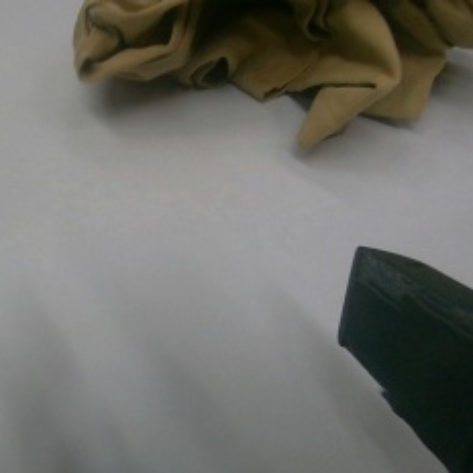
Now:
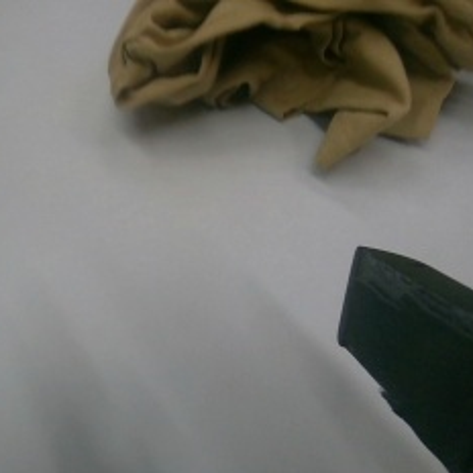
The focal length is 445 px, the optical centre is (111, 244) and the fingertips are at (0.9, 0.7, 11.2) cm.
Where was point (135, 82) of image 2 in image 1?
[100, 53]
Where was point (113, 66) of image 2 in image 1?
[77, 37]
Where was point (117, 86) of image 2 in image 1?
[80, 57]
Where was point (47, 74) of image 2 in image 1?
[12, 51]
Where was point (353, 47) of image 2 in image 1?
[339, 18]
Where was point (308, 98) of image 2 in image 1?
[291, 77]
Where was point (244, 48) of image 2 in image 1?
[222, 22]
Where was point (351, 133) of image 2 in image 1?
[336, 109]
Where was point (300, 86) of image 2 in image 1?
[282, 64]
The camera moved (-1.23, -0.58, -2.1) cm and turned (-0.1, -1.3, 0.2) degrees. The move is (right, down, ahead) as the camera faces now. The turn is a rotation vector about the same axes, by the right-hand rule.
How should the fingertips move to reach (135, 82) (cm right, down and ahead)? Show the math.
Same point in image 1: (100, 53)
Lens distortion: small
Without the rotation = (100, 53) rotated by (0.1, 1.3, -0.2) degrees = (109, 52)
Parallax in y = 52 - 82 = -30 px
Pixels from centre = 52 - 244 = -192 px
Depth = (focal length * move down - pixels from centre * move ahead) / parallax = (445 * (-0.58) - (-192) * (-2.1)) / (-30) = (-258.1 - 403.2) / (-30) = -661.3 / (-30) = 22.0 cm
Right of the camera = (x - centre x) * depth / focal length = (135 - 111) * 22.0 / 445 = 1.2 cm
Down from the camera = (y - centre y) * depth / focal length = (82 - 244) * 22.0 / 445 = -8.0 cm
Offset = (right, down, depth) - fingertips = (1.2, -8.0, 22.0) - (0.9, 0.7, 11.2) = (0.3, -8.7, 10.8) cm
Between the fingers? no
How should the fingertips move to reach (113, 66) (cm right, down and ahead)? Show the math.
Same point in image 1: (77, 37)
Lens distortion: small
Without the rotation = (77, 37) rotated by (0.1, 1.3, -0.2) degrees = (86, 36)
Parallax in y = 36 - 66 = -30 px
Pixels from centre = 36 - 244 = -208 px
Depth = (focal length * move down - pixels from centre * move ahead) / parallax = (445 * (-0.58) - (-208) * (-2.1)) / (-30) = (-258.1 - 436.8) / (-30) = -694.9 / (-30) = 23.2 cm
Right of the camera = (x - centre x) * depth / focal length = (113 - 111) * 23.2 / 445 = 0.1 cm
Down from the camera = (y - centre y) * depth / focal length = (66 - 244) * 23.2 / 445 = -9.3 cm
Offset = (right, down, depth) - fingertips = (0.1, -9.3, 23.2) - (0.9, 0.7, 11.2) = (-0.8, -10.0, 12.0) cm
Between the fingers? no
